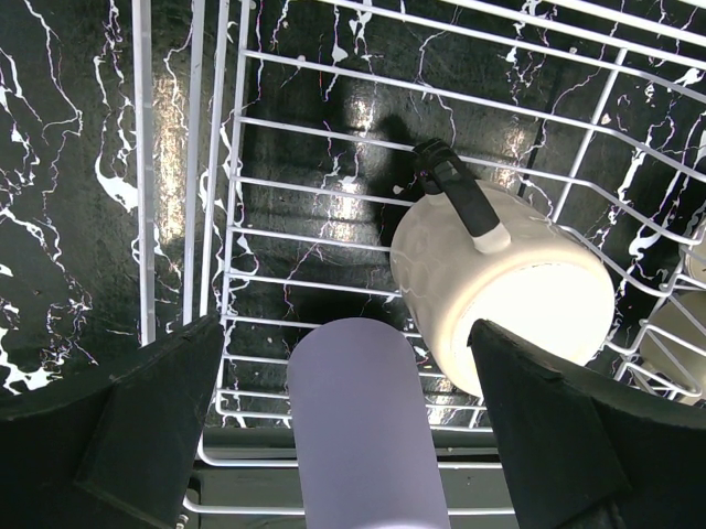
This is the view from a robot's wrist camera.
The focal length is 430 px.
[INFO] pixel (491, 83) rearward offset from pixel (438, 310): 64 mm
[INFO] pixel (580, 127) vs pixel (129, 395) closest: Pixel (129, 395)
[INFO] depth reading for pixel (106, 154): 231 mm
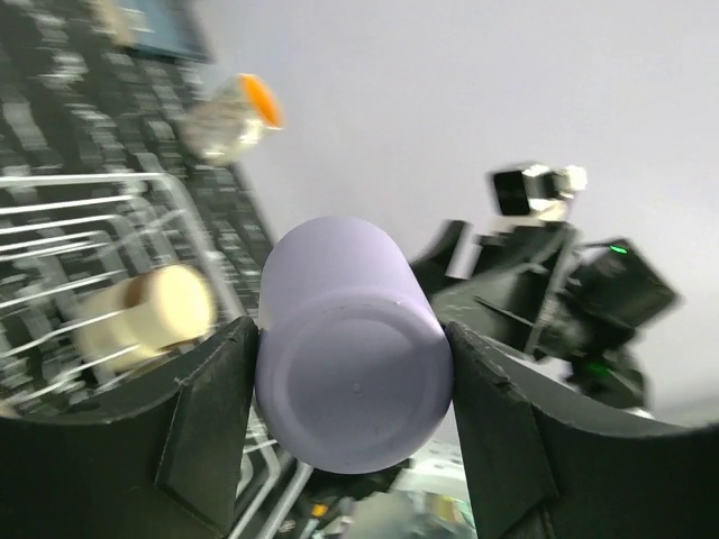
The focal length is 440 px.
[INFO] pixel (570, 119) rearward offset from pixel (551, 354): 284 mm
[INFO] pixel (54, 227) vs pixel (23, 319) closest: Pixel (23, 319)
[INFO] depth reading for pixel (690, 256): 676 mm
